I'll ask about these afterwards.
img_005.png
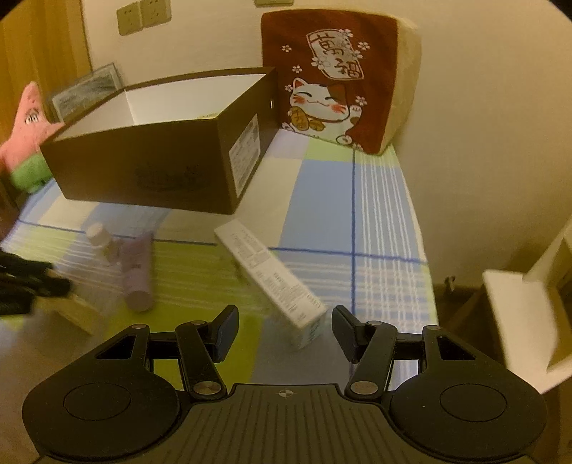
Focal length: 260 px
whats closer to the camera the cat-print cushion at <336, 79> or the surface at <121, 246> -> The surface at <121, 246> is in front.
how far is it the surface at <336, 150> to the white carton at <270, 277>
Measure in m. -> My estimate is 0.280 meters.
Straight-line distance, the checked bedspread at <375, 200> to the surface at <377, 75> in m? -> The distance is about 0.176 meters.
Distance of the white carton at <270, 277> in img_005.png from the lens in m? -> I'd estimate 0.203 meters.
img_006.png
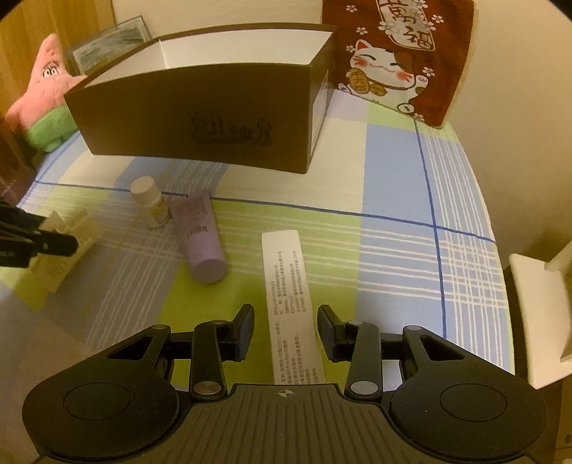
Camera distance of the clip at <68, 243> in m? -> Roughly 0.167 meters.
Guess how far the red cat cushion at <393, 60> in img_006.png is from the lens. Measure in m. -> Roughly 0.296 meters.
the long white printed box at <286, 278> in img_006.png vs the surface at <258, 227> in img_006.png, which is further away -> I think the surface at <258, 227> in img_006.png.
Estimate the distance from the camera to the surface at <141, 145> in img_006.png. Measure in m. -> The surface at <141, 145> in img_006.png sits about 0.288 meters away.
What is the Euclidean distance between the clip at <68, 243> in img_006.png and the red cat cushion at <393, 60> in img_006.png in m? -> Roughly 0.449 meters in a straight line.
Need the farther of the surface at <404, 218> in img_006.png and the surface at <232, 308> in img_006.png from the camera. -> The more distant is the surface at <404, 218> in img_006.png.
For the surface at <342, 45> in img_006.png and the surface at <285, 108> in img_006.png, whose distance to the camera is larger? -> The surface at <342, 45> in img_006.png, by depth.
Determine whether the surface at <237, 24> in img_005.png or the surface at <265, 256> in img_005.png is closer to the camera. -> The surface at <265, 256> in img_005.png is closest.
